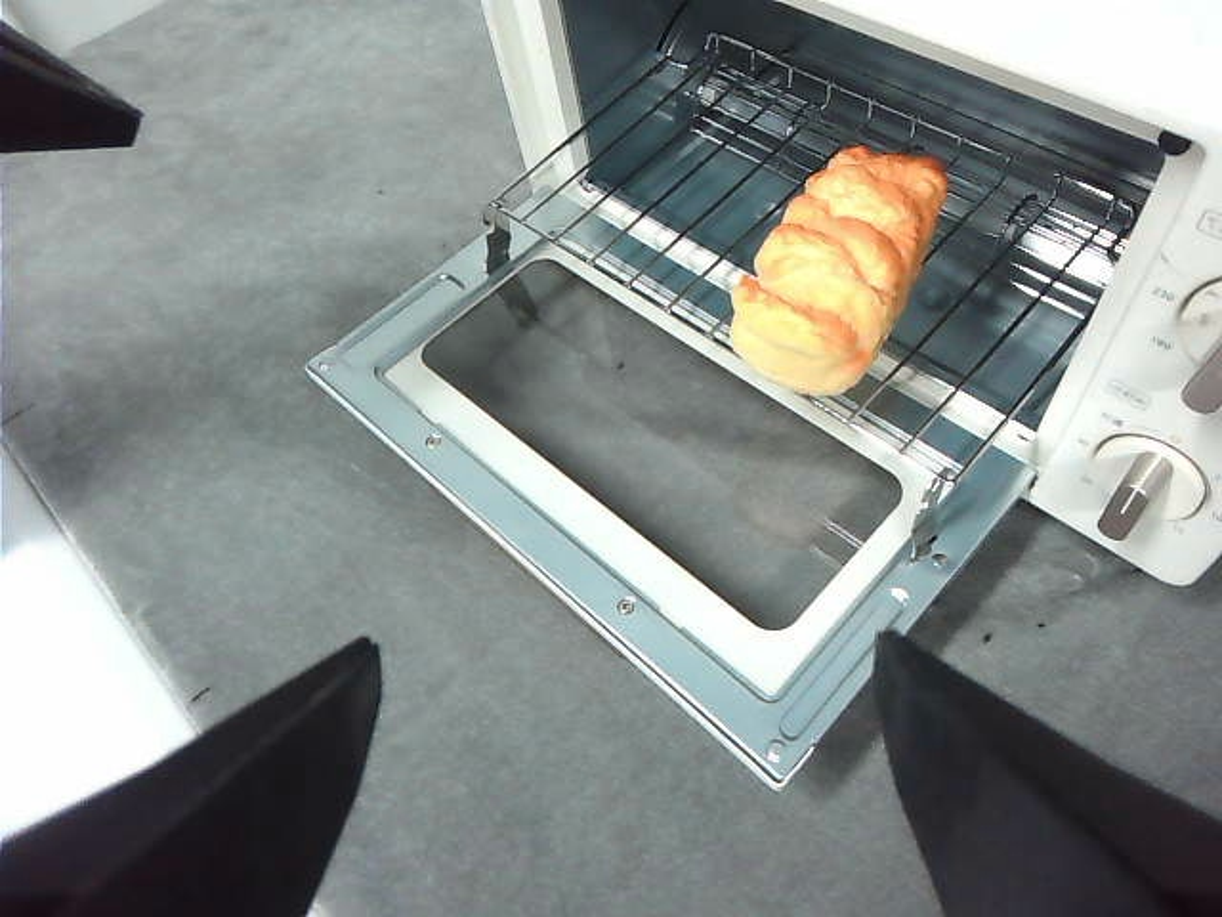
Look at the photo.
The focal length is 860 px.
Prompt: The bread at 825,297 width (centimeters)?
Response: 5.4 centimeters

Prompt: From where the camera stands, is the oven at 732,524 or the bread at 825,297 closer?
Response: the bread

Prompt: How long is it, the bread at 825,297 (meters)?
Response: 0.102 meters

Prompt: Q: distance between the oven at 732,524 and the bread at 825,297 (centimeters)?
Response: 12.8 centimeters

